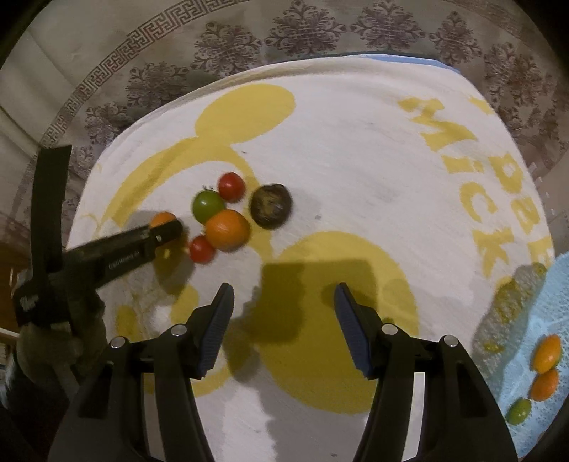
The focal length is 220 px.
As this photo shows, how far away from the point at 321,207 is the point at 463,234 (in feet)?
0.450

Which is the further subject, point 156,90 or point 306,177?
point 156,90

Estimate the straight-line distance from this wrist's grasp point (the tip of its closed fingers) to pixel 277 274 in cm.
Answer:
5.5

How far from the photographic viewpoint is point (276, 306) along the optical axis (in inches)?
6.87

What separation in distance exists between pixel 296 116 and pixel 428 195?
0.173m

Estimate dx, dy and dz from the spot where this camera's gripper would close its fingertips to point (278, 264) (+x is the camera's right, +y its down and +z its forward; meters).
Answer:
(-0.004, -0.008, 0.057)

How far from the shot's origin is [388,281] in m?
0.155

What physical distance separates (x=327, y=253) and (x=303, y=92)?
0.222 meters

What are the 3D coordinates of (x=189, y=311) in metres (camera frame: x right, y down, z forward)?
(-0.092, 0.078, 0.192)

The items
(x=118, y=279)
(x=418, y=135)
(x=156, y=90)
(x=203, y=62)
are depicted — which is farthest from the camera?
(x=156, y=90)

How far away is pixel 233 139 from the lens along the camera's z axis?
248 millimetres

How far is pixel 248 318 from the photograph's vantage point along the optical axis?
6.97 inches

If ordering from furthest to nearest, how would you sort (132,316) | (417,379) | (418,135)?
(132,316)
(418,135)
(417,379)

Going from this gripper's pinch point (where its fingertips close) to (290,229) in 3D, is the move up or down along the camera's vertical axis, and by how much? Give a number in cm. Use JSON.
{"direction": "up", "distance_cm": 3.9}

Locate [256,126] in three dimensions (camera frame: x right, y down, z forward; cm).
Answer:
(-3.1, -13.1, 24.7)

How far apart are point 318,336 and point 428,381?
0.109 m

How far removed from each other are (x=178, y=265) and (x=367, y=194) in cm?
20.1

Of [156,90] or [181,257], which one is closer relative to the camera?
[181,257]

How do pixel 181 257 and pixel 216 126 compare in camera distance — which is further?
pixel 216 126

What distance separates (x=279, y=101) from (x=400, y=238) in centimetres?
22.8

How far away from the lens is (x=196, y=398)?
0.158 m

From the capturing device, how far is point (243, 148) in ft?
0.781

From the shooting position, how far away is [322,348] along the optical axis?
0.153m

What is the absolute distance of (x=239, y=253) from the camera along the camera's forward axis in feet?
0.653

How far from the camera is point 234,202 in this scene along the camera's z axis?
0.218 m

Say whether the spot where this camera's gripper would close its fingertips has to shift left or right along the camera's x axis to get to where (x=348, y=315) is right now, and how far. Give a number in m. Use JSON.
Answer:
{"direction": "right", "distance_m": 0.030}

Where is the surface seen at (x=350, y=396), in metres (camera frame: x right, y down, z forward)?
(0.054, 0.132, 0.132)
